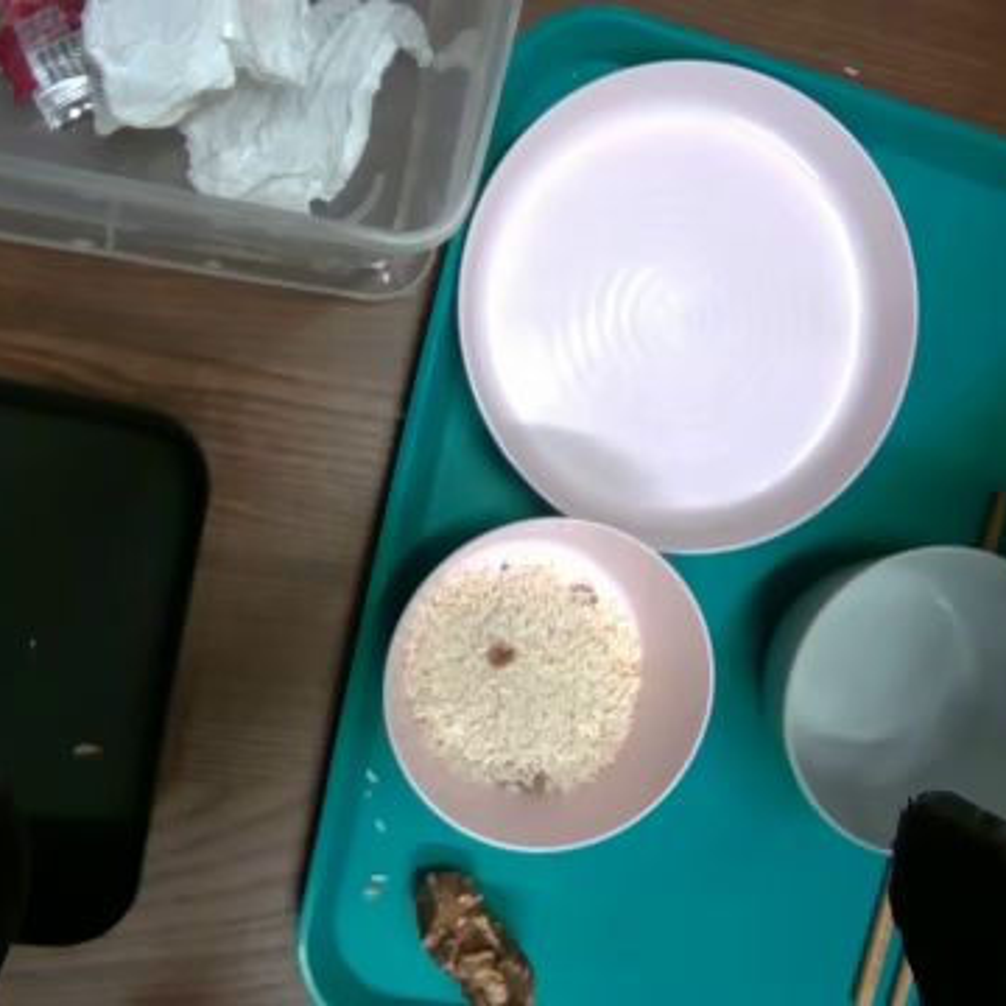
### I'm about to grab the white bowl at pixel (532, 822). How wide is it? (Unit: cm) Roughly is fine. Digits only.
12

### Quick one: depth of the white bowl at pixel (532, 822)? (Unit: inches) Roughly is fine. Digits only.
13

